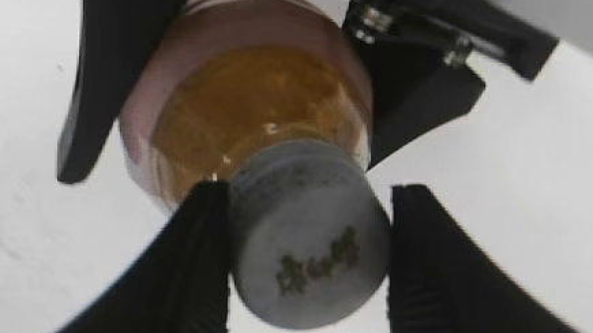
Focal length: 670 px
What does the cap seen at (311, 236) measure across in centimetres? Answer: I'd say 2.5 cm.
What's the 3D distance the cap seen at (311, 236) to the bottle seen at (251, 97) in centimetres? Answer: It comes to 3.5 cm.
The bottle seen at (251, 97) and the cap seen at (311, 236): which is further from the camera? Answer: Looks like the bottle.
